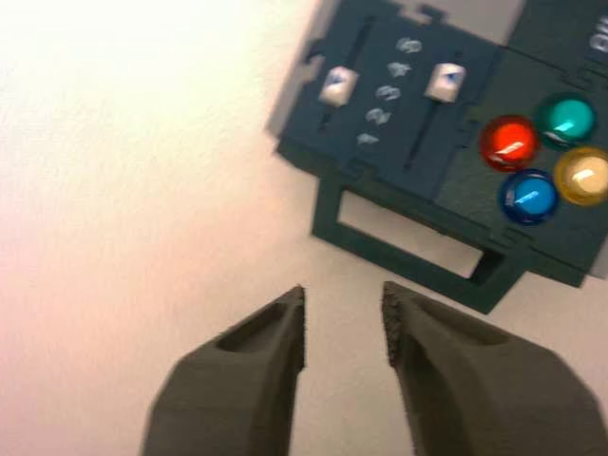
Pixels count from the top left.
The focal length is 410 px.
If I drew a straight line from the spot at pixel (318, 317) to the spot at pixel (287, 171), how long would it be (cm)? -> Approx. 12 cm
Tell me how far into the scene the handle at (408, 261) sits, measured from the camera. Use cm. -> Approx. 25 cm
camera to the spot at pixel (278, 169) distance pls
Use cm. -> Approx. 34 cm
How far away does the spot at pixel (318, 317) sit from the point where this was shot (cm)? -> Approx. 34 cm
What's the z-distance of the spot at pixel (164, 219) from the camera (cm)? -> Approx. 36 cm
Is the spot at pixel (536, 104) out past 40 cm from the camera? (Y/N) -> N
